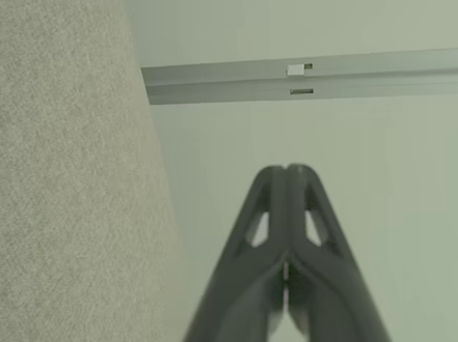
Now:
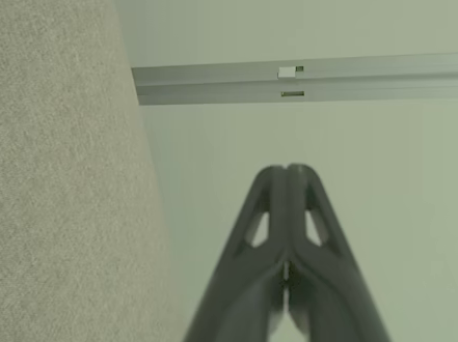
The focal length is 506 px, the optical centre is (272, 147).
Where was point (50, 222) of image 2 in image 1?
[63, 220]
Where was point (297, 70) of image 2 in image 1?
[306, 68]
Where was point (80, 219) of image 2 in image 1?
[92, 217]
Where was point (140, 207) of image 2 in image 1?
[152, 206]
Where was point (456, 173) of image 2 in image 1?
out of view
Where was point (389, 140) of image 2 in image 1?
[400, 136]
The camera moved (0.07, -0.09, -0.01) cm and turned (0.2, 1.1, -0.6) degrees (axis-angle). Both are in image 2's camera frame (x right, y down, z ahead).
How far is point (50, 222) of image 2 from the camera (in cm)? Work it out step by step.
Same point in image 1: (63, 220)
Lens distortion: small
With the camera's turn undone = (63, 220) rotated by (-0.2, -1.1, 0.6) degrees = (51, 220)
Shift in y = 220 - 222 = -2 px, too small to triangulate
Depth ≈ 26.5 cm
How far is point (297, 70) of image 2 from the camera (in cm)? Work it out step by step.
Same point in image 1: (306, 68)
Lens distortion: small
With the camera's turn undone = (306, 68) rotated by (-0.2, -1.1, 0.6) degrees = (297, 70)
Shift in x = 297 - 297 = 0 px, too small to triangulate
Depth ≈ 73.9 cm
